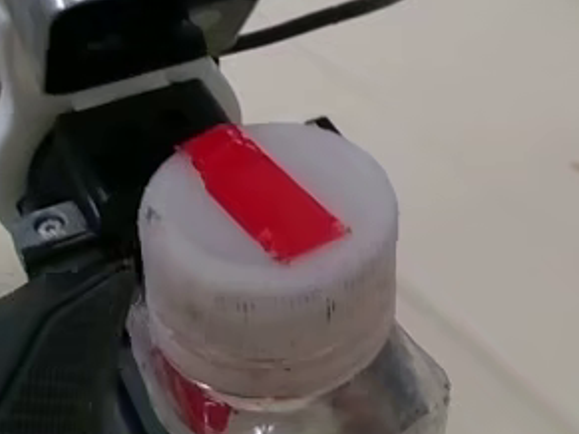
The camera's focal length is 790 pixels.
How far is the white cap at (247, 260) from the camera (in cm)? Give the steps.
True size: about 3.8 cm
Edge pixels: (144, 260), (394, 260)
Apparent size = 394 - 144 = 250 px
Depth = focal length * true size / apparent size = 790 * 3.8 / 250 = 12.0 cm
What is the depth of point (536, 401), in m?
0.29
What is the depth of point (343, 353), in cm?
12.1
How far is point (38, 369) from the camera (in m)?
0.07
